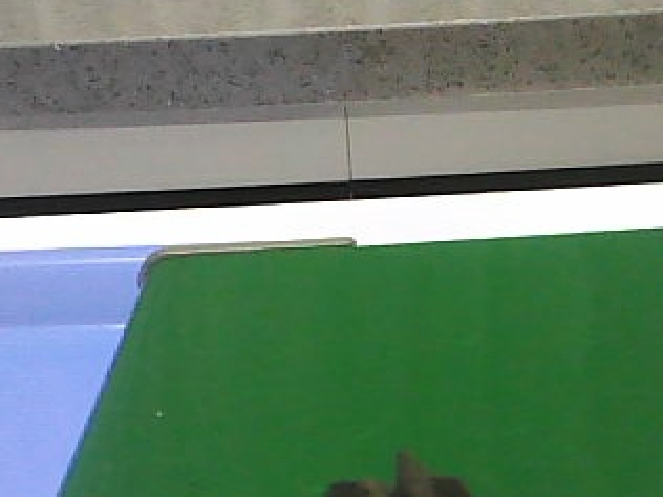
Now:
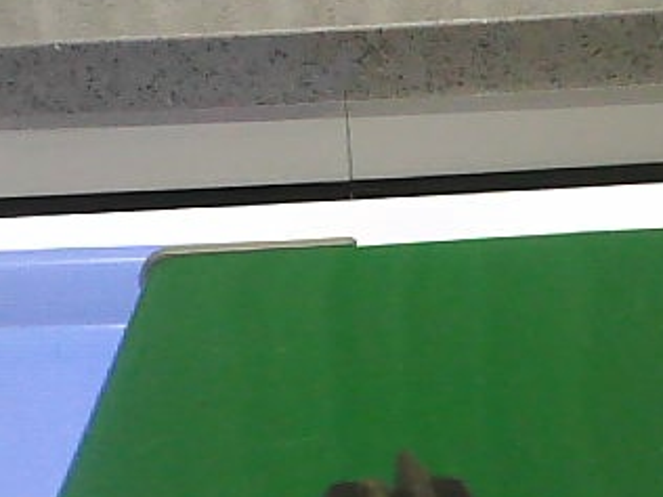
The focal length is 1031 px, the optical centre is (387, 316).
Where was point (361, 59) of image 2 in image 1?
[361, 60]
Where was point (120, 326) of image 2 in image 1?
[120, 326]
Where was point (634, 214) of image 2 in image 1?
[635, 215]
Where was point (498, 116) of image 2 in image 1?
[498, 116]
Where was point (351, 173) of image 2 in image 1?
[351, 173]
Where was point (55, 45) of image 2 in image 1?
[55, 45]
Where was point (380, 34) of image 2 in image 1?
[380, 35]
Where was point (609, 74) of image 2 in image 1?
[609, 74]
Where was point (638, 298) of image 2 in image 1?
[640, 298]
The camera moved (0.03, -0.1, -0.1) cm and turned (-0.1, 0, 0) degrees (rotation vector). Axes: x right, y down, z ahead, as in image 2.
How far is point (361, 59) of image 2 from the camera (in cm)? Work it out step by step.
Match in image 1: (361, 60)
Lens distortion: small
With the camera's turn undone = (361, 60) rotated by (0.1, 0, 0) degrees = (361, 58)
Shift in y = 58 − 59 = -1 px, too small to triangulate
Depth ≈ 52.1 cm
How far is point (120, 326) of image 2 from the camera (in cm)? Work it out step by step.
Match in image 1: (120, 326)
Lens distortion: small
With the camera's turn undone = (120, 326) rotated by (0.1, 0, 0) degrees = (120, 324)
Shift in y = 324 − 326 = -2 px, too small to triangulate
Depth ≈ 46.4 cm
